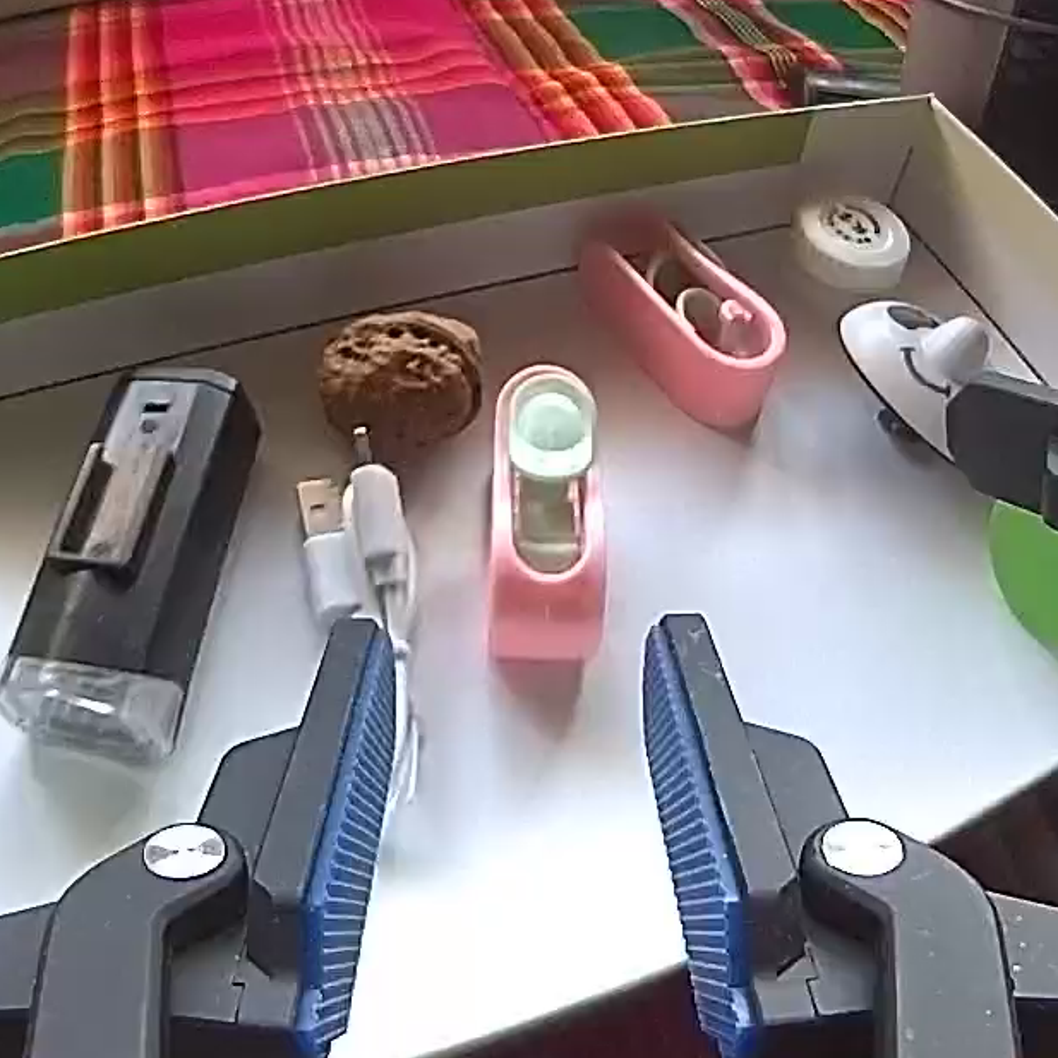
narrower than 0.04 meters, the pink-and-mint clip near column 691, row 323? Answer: Yes
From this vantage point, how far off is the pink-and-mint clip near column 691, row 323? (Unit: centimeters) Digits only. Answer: 21.5
